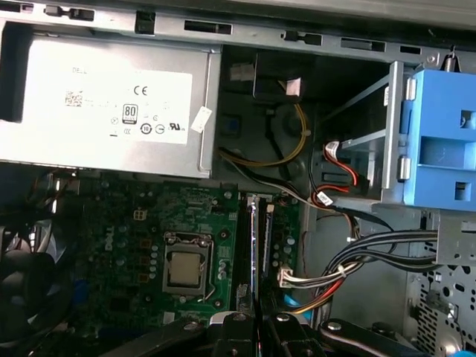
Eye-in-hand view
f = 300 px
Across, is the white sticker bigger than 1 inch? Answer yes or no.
yes

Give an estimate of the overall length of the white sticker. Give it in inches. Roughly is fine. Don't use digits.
three inches

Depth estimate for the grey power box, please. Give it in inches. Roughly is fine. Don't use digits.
seven inches

